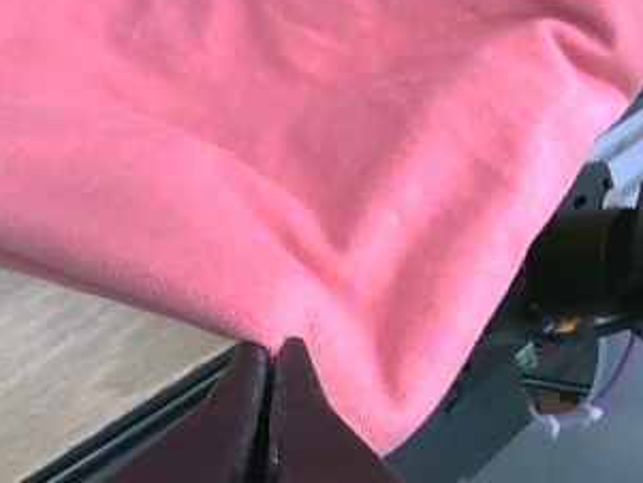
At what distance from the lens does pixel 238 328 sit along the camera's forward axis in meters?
0.150

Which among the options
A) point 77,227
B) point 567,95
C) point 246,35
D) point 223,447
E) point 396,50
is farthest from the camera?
point 246,35

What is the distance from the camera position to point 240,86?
23.5 centimetres

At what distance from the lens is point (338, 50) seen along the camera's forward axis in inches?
8.81

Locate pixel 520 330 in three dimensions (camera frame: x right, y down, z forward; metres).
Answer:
(0.114, 0.051, 0.483)

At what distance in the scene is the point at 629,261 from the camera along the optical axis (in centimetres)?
41.6

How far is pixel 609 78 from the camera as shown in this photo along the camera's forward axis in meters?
0.194

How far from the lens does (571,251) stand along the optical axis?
45.5cm

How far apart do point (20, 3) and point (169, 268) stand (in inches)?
5.63

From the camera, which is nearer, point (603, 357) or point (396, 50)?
point (396, 50)

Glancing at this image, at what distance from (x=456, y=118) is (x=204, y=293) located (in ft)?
0.227

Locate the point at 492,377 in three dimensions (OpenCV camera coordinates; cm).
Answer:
(9.7, 7.7, 47.4)

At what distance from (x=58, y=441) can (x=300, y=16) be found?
18.3cm

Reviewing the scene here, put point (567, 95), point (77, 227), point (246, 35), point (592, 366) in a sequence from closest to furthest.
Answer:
point (77, 227)
point (567, 95)
point (246, 35)
point (592, 366)

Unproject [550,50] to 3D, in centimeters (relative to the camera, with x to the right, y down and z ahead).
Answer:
(5.1, -4.3, 19.0)

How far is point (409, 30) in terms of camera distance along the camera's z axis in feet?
0.706

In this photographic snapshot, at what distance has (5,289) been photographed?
0.300 meters

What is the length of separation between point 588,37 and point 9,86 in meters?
0.158

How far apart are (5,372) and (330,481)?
0.244m

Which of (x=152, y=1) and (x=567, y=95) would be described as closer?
(x=567, y=95)

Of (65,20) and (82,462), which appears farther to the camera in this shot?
(82,462)

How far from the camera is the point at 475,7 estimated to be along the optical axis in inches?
8.18

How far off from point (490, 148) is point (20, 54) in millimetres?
145
